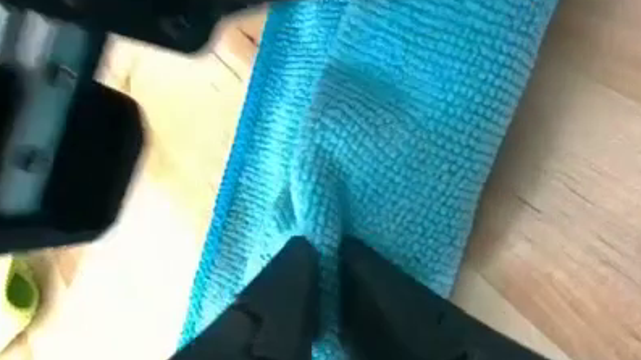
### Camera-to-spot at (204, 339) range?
Approximately 6.4 cm.

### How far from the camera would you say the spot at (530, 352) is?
Its depth is about 6.4 cm.

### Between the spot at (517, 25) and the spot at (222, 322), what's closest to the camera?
The spot at (222, 322) is closest.

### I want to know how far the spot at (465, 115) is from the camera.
I'd estimate 9.8 cm.

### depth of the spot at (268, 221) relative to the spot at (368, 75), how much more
That's about 2.2 cm.

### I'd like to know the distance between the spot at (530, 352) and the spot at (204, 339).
Roughly 3.9 cm in a straight line.

